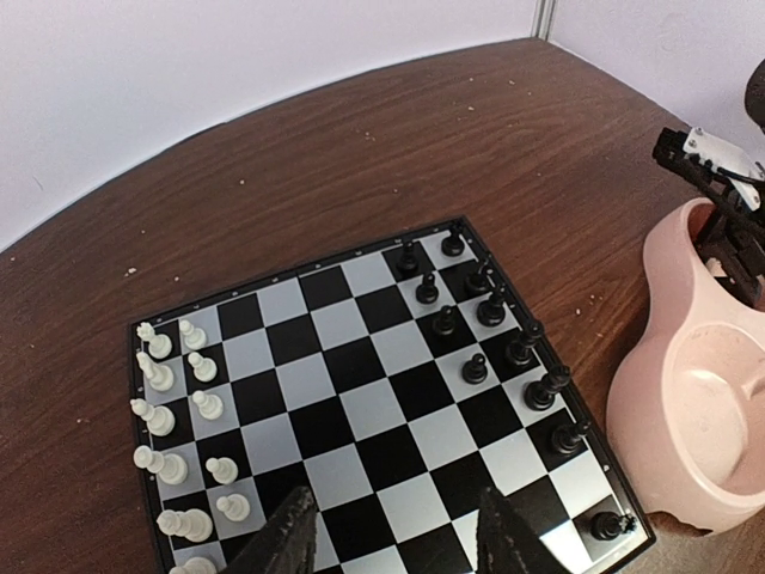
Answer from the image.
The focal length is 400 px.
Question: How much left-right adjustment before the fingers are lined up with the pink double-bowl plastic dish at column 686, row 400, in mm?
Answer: right 211 mm

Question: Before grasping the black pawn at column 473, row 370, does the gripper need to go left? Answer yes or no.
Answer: no

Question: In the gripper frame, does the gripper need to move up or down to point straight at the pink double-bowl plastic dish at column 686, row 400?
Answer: down

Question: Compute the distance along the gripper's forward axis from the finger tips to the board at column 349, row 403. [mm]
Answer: 124 mm

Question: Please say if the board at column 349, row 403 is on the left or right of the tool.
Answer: left

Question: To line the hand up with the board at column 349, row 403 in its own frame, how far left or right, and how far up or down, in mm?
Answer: left 29 mm; down 67 mm

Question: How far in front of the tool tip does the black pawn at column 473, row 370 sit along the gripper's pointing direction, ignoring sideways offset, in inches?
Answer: 5.3 in

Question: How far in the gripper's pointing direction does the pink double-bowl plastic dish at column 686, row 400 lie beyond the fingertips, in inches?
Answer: 4.8 in

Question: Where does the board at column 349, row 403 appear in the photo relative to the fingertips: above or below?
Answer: above

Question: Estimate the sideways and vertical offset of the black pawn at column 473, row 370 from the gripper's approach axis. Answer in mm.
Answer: right 45 mm; down 49 mm

